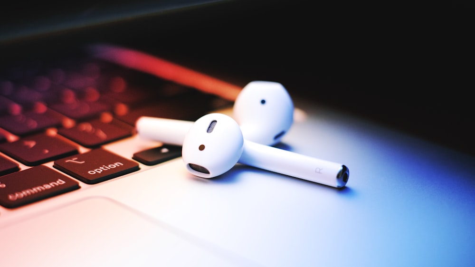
Q: How far does the keyboard key at [96, 166] lie from the point of view of this shot? Answer in millimetres. Number only.
A: 169
Q: Please work out how wide the earbud stem at [294, 165] is. Answer in millimetres. Number only.
A: 5
Q: How far away from the viewer does the white wireless earbud at [234, 148] sit? Answer in millimetres. Number only.
A: 166
Q: Where along the depth axis is the earbud stem at [294, 165], counting from the camera? Answer in millimetres. Number only.
A: 167
